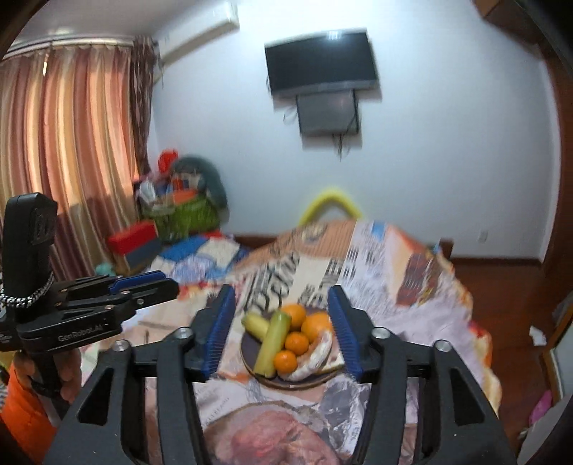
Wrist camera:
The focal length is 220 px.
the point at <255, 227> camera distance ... 190.3 centimetres.
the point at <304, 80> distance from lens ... 119.2 centimetres.
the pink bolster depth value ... No pink bolster visible.
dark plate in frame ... Yep.
